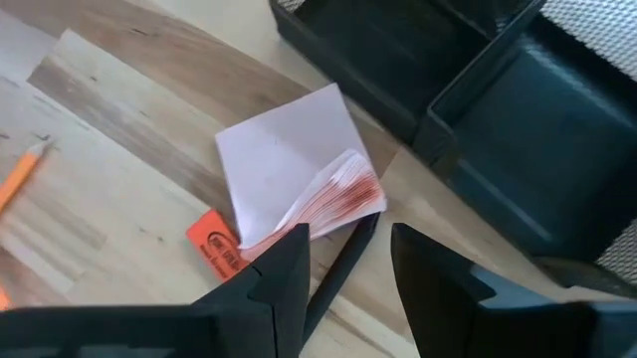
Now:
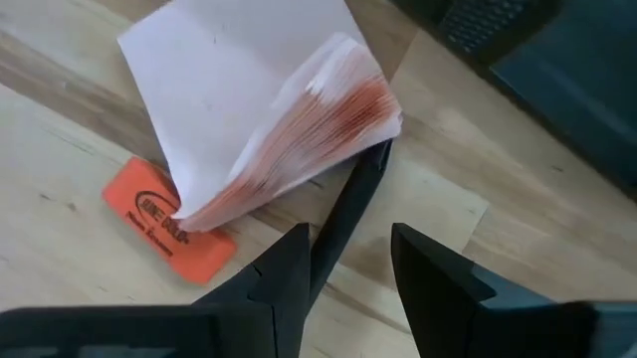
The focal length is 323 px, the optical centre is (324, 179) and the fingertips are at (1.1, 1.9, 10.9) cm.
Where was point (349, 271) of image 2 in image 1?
[345, 301]
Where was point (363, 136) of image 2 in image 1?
[362, 208]
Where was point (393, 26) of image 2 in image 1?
[385, 144]
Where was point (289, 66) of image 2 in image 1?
[321, 162]
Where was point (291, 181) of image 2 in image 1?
[315, 232]
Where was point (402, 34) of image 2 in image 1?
[390, 149]
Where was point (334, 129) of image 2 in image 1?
[345, 202]
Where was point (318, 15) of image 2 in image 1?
[340, 136]
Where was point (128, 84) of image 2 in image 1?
[215, 163]
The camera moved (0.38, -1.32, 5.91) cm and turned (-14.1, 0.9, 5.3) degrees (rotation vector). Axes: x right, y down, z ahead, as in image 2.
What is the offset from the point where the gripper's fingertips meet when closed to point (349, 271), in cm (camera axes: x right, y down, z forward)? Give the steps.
Match in image 1: (345, 301)
Lens distortion: small
Corrected for the turn = (345, 301) rotated by (14.1, -0.9, -5.3) degrees = (346, 214)
Disparity in y = 214 - 271 = -57 px
Pixels from centre = 214 - 179 = 35 px
Depth = (focal length × move down - pixels from centre × move ahead) / disparity = (323 × (-1.32) - 35 × 5.91) / (-57) = (-426.36 - 206.85) / (-57) = -633.21 / (-57) = 11.1 cm
Right of the camera = (x - centre x) × depth / focal length = (349 - 324) × 11.1 / 323 = 0.9 cm
Down from the camera = (y - centre y) × depth / focal length = (271 - 179) × 11.1 / 323 = 3.2 cm
From the fingertips = (right, down, depth) - fingertips = (0.9, 3.2, 11.1) - (1.1, 1.9, 10.9) = (-0.2, 1.3, 0.2) cm
Is that point where the fingertips would close? maybe
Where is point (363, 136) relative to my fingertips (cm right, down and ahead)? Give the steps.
Match in image 1: (362, 208)
Lens distortion: small
Corrected for the turn = (362, 208) rotated by (14.1, -0.9, -5.3) degrees = (356, 125)
Disparity in y = 125 - 136 = -11 px
Pixels from centre = 125 - 179 = -54 px
Depth = (focal length × move down - pixels from centre × move ahead) / disparity = (323 × (-1.32) - (-54) × 5.91) / (-11) = (-426.36 - (-319.14)) / (-11) = -107.22 / (-11) = 9.7 cm
Right of the camera = (x - centre x) × depth / focal length = (363 - 324) × 9.7 / 323 = 1.2 cm
Down from the camera = (y - centre y) × depth / focal length = (136 - 179) × 9.7 / 323 = -1.3 cm
From the fingertips = (right, down, depth) - fingertips = (1.2, -1.3, 9.7) - (1.1, 1.9, 10.9) = (0.1, -3.2, -1.2) cm
Is that point where the fingertips would close? no
